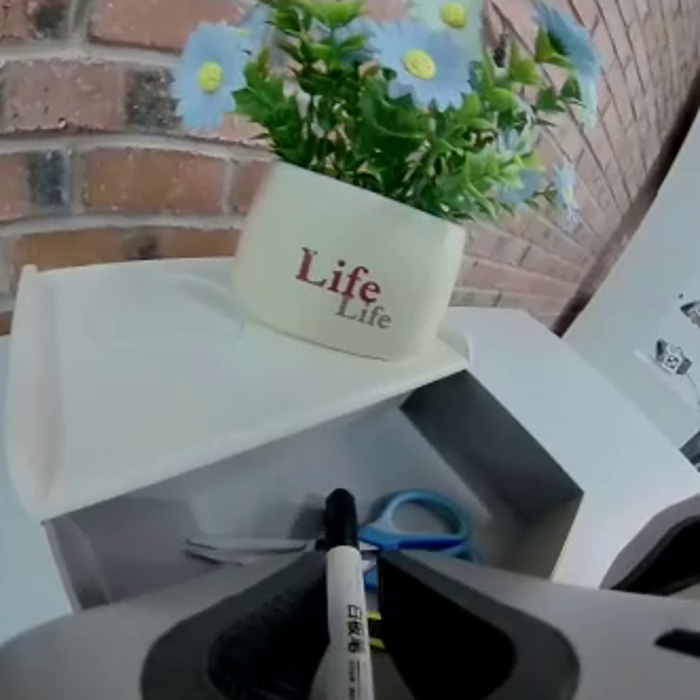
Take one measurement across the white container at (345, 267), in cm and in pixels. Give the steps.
Real span ≈ 7.3 cm
Edge pixels: (319, 344), (371, 194)
Span in pixels = √((371 − 319)² + (344 − 194)²) = 159 px
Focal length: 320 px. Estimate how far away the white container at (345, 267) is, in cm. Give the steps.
Distance = focal length × real span / span in pixels = 320 × 7.3 / 159 = 14.7 cm
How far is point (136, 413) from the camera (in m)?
0.10
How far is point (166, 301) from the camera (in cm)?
14.7
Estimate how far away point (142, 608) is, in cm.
6.3
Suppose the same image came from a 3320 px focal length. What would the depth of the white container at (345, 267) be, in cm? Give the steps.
Distance = focal length × real span / span in pixels = 3320 × 7.3 / 159 = 152.4 cm
